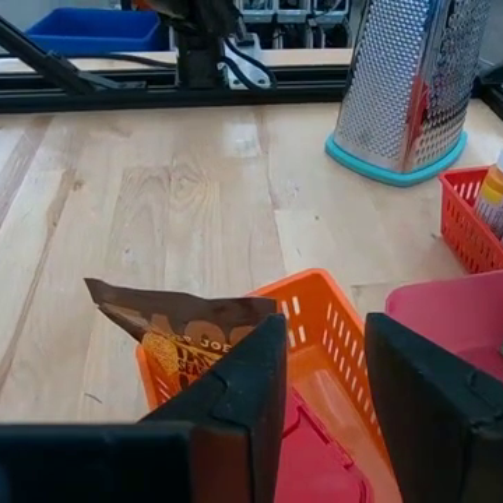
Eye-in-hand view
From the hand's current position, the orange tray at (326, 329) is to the right.
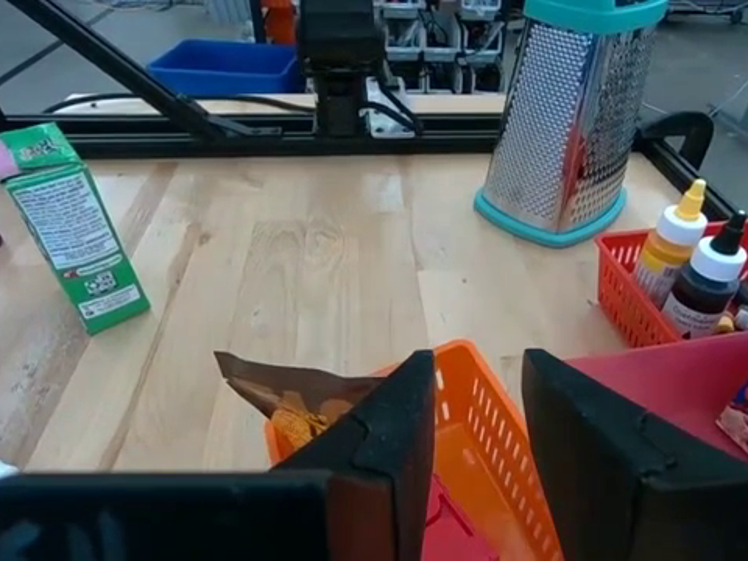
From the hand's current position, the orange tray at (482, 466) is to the right.
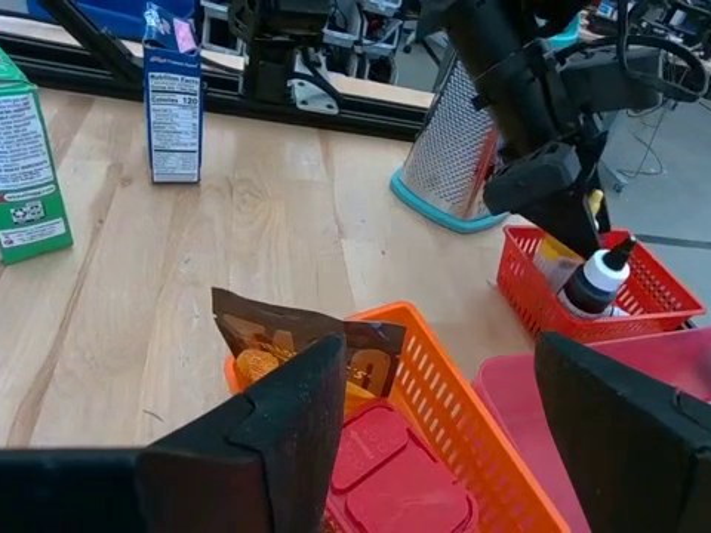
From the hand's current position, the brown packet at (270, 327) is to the left.
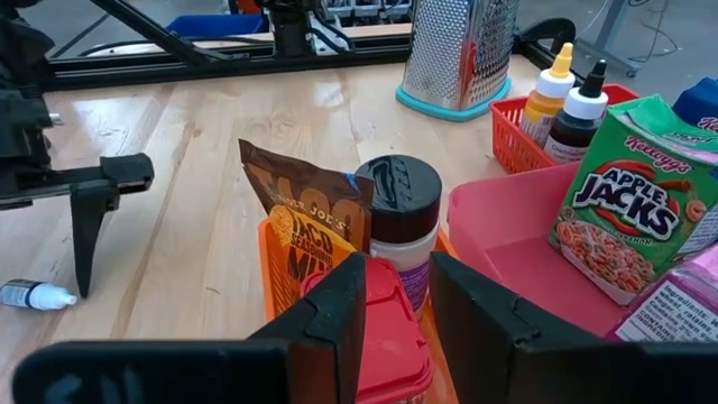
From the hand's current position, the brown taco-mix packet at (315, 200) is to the left.
